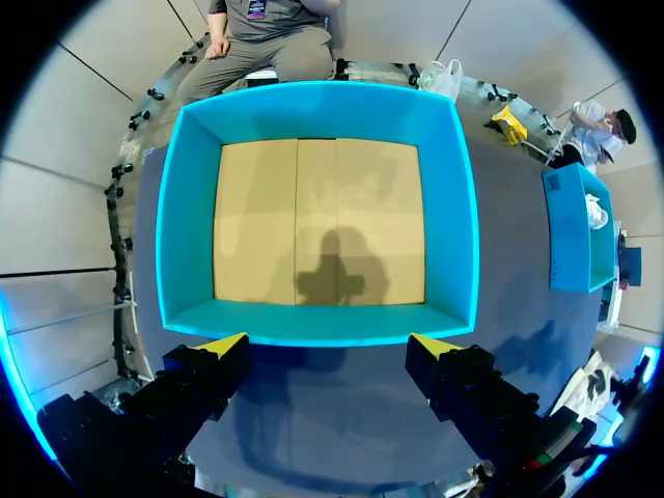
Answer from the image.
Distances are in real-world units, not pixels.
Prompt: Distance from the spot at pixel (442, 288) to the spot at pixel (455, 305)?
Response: 4 centimeters.

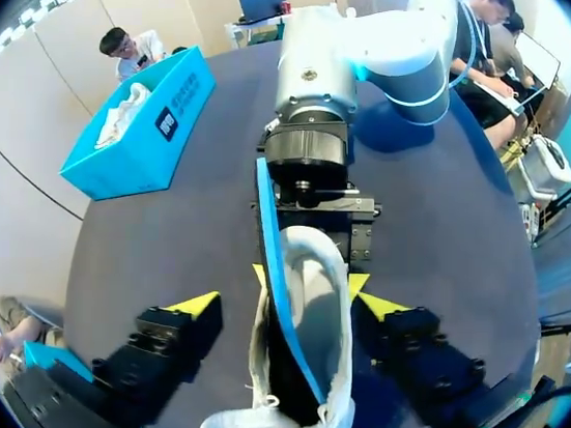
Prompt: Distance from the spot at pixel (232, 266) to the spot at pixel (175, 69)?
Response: 41 centimeters.

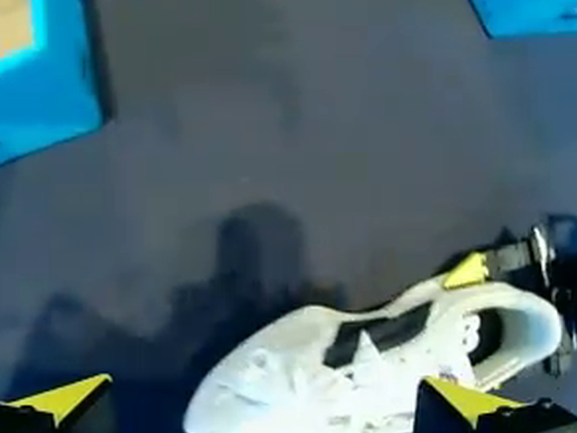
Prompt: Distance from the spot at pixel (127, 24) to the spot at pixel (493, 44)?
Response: 38 centimeters.

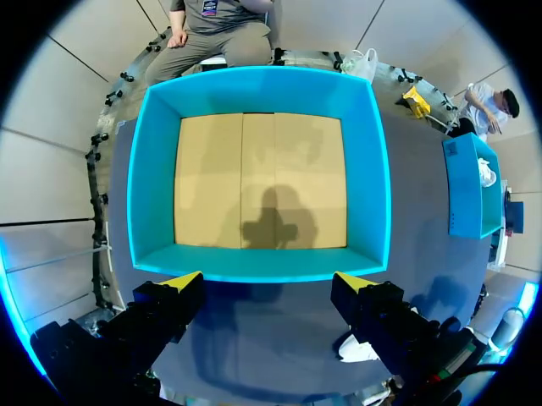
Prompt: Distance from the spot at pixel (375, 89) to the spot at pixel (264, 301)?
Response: 180 centimeters.

